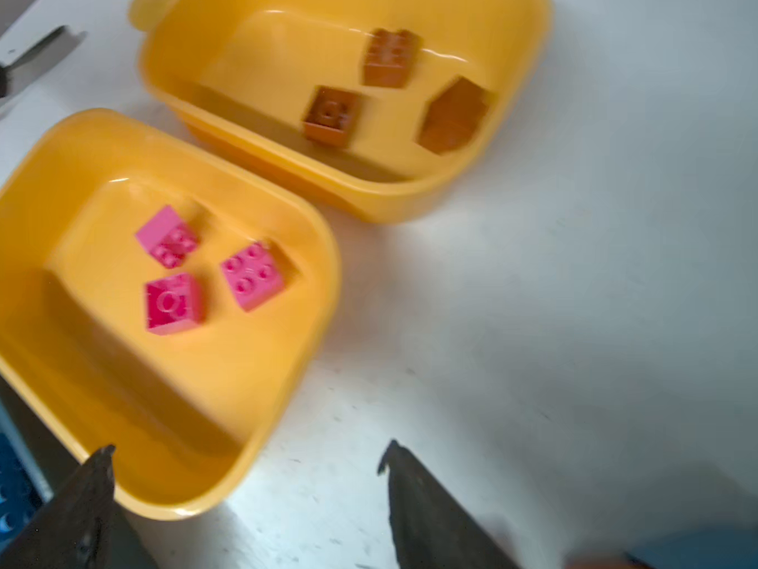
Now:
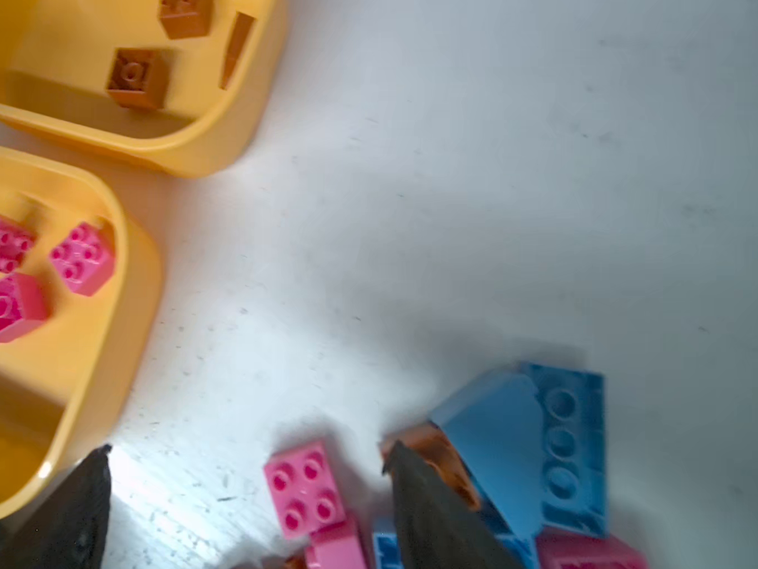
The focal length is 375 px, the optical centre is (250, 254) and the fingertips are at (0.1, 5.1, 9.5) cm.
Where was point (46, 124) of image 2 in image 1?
[258, 143]
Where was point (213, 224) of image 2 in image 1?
[382, 272]
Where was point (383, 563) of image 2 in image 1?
out of view
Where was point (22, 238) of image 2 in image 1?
[190, 240]
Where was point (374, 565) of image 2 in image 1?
out of view
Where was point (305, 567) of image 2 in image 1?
out of view
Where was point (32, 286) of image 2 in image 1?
[197, 289]
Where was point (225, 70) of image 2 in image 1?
[424, 127]
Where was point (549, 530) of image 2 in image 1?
out of view
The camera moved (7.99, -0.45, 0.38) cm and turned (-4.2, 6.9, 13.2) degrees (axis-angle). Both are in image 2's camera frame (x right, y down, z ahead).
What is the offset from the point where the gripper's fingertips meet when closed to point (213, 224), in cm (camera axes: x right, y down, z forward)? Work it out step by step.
Match in image 1: (382, 272)
Lens distortion: small
With the camera's turn undone = (382, 272) rotated by (4.2, -6.9, -13.2) degrees = (331, 220)
Disparity in x = 331 - 213 = 118 px
Pixels from centre = 331 - 250 = 81 px
Depth = (focal length · move right - pixels from centre · move ahead) / disparity = (375 · 7.99 - 81 · 0.38) / 118 = (2996.25 - 30.78) / 118 = 2965.47 / 118 = 25.1 cm
Right of the camera ≈ -2.5 cm
Down from the camera ≈ -1.8 cm
From the fingertips = (right, down, depth) - fingertips = (-2.5, -1.8, 25.1) - (0.1, 5.1, 9.5) = (-2.6, -6.9, 15.6) cm
Between the fingers? no
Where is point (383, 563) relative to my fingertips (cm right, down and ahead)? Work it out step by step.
Match in image 1: out of view, so can't triangulate
Depth ≈ 16.5 cm
Right of the camera ≈ 5.9 cm
Down from the camera ≈ 12.7 cm
From the fingertips = (right, down, depth) - fingertips = (5.9, 12.7, 16.5) - (0.1, 5.1, 9.5) = (5.8, 7.6, 7.0) cm
Between the fingers? no
